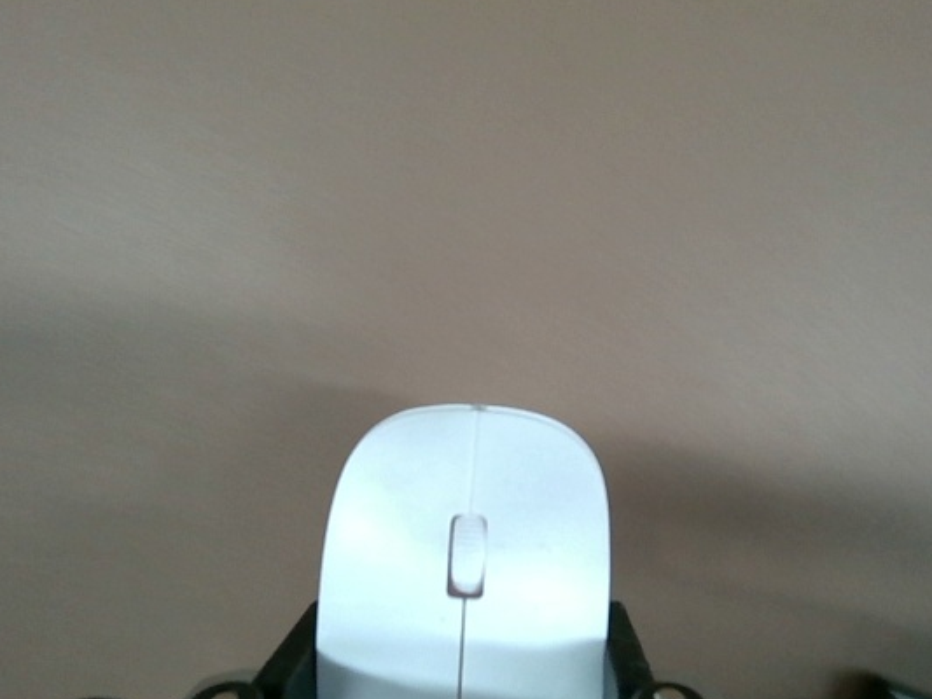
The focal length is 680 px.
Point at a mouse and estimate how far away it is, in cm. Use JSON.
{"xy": [462, 588], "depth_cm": 12.5}
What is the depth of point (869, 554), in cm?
22.4
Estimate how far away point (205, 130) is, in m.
0.213
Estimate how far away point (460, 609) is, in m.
0.125
